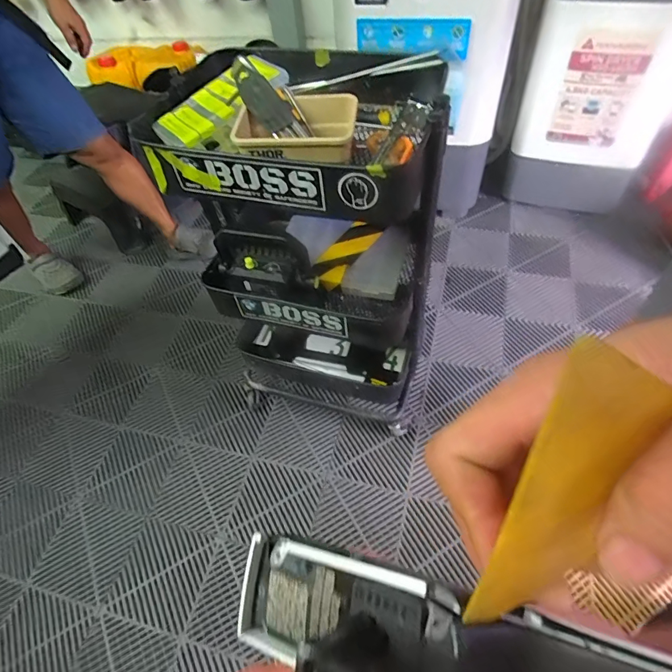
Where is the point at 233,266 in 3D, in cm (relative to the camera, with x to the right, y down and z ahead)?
(-19.6, -13.2, 83.5)

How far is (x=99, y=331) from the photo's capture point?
137.8 centimetres

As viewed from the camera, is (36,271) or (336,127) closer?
(336,127)

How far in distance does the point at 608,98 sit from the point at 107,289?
5.447 ft

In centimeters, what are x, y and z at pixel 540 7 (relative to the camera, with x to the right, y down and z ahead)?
(61.7, -98.8, 131.7)

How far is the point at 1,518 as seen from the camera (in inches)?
42.25

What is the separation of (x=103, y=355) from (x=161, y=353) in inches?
6.90

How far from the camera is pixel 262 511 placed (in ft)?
3.413

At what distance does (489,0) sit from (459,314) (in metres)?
0.805

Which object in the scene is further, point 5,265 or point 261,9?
point 261,9

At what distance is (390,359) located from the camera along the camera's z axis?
1.073m

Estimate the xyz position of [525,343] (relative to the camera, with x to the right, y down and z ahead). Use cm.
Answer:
(55.0, 2.1, 126.9)

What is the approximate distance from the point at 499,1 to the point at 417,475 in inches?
46.68

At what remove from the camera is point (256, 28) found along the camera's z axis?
1.772 meters

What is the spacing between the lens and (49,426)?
1.209 meters

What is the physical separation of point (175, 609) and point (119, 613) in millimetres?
123

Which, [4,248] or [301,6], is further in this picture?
[301,6]

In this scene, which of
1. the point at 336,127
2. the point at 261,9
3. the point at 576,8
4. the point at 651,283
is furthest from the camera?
the point at 261,9

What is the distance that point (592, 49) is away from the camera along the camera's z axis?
3.753 ft

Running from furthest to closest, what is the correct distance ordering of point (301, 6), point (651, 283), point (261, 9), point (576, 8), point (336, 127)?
point (261, 9) > point (301, 6) > point (651, 283) > point (576, 8) > point (336, 127)

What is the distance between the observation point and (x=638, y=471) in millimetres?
115

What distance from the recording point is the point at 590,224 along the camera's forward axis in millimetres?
1492

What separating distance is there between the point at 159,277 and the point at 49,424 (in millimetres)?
593
